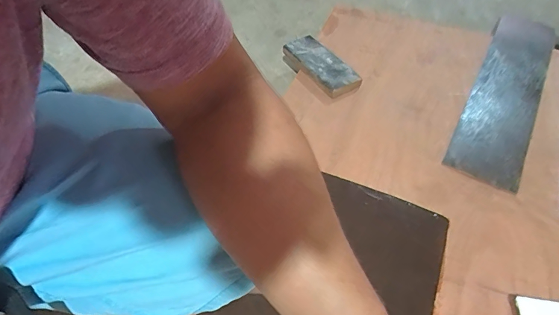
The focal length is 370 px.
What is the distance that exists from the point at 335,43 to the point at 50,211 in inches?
32.70

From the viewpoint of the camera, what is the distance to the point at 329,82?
2.732ft

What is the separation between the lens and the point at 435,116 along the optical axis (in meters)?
0.77

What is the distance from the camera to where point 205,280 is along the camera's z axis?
308 millimetres

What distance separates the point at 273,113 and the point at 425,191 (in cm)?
48.9

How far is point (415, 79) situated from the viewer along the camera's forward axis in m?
0.86

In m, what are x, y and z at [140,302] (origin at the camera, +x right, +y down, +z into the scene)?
(-0.123, 0.128, 0.329)

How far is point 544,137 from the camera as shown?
715mm

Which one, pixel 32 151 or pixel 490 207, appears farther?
pixel 490 207

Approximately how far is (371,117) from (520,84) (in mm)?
318

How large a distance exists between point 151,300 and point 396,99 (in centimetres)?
67.2

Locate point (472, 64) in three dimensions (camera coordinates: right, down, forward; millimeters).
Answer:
(468, -224, 900)

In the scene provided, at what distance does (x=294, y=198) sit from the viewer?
0.808ft

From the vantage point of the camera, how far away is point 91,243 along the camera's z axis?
1.019ft

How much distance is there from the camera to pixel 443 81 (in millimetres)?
868

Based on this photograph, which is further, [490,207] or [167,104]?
[490,207]

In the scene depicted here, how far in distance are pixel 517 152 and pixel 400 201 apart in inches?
10.43

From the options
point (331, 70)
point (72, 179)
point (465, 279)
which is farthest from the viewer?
point (331, 70)

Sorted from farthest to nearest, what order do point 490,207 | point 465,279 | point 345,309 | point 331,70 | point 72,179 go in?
point 331,70, point 490,207, point 465,279, point 72,179, point 345,309

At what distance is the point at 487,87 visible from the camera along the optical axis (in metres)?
0.86

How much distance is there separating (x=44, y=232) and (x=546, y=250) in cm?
68.6

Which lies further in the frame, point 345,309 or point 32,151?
point 32,151

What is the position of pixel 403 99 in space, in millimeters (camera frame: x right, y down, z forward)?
(275, -129, 821)
